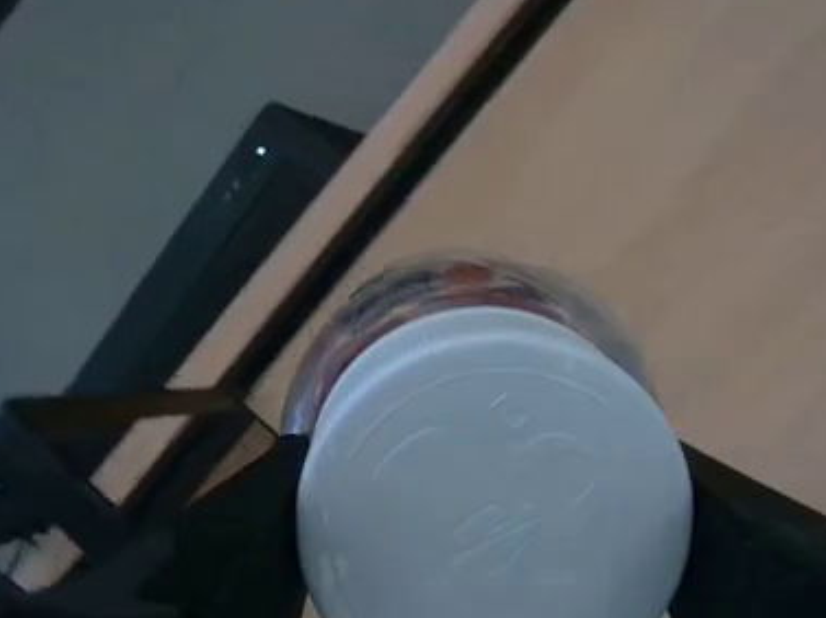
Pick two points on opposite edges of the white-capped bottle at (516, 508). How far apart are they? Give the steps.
True size ≈ 4.8 cm
Endpoints: (299, 508), (691, 508)
Size in the image = 691 - 299 = 392 px
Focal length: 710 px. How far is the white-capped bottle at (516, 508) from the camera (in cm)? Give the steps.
Distance = focal length * true size / size in the image = 710 * 4.8 / 392 = 8.7 cm
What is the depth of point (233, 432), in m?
0.298
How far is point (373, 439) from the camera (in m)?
0.086
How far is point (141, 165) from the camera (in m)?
1.215
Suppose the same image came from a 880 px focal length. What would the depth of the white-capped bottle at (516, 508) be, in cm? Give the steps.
Distance = focal length * true size / size in the image = 880 * 4.8 / 392 = 10.8 cm
